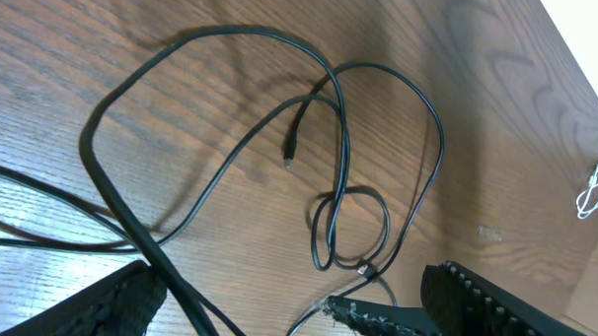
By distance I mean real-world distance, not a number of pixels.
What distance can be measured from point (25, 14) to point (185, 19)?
0.09 meters

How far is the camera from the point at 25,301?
21.6cm

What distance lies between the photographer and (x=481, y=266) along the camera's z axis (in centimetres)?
52.3

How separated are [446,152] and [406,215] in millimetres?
95

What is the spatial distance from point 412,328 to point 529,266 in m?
0.64

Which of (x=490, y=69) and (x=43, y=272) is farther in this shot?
(x=490, y=69)

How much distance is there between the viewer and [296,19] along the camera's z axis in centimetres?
26.0

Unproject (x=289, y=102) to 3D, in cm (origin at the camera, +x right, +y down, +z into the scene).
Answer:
(-0.8, -5.6, 27.6)

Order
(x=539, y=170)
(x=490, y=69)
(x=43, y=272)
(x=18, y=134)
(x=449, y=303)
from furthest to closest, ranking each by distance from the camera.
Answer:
1. (x=539, y=170)
2. (x=490, y=69)
3. (x=43, y=272)
4. (x=18, y=134)
5. (x=449, y=303)

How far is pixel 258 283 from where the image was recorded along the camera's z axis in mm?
310

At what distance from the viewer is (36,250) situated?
212 mm

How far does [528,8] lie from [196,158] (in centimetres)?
45.0

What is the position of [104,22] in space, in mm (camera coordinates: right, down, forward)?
(-123, -92, 198)

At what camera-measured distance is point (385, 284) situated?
409mm

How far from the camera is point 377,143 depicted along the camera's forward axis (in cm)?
33.9

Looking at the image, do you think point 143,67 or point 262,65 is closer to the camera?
point 143,67

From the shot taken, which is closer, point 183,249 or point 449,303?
point 449,303

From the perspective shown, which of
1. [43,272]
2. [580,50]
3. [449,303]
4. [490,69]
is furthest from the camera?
[580,50]

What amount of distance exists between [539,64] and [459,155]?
0.19m

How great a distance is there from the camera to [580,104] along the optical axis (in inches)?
21.65

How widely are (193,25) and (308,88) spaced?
105 mm

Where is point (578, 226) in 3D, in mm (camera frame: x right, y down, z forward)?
(606, 126, 695)

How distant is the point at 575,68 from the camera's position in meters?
0.51
